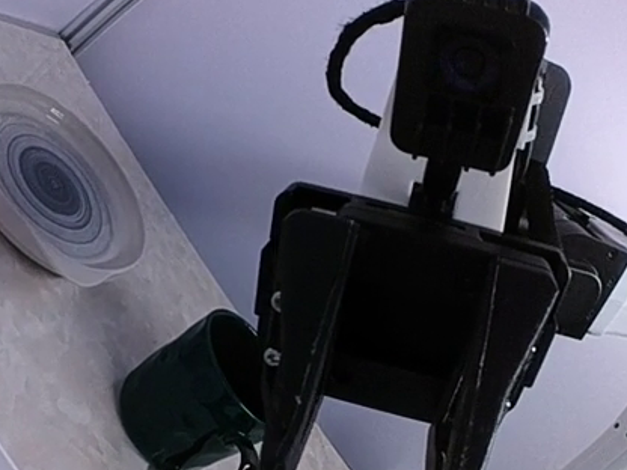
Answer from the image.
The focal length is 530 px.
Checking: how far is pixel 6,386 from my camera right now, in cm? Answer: 24.5 cm
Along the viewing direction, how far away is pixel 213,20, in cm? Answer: 63.1 cm
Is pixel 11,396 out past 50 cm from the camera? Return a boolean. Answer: False
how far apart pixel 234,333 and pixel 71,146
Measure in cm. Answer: 23.4 cm
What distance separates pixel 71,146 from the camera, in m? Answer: 0.437 m
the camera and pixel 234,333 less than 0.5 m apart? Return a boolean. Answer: True
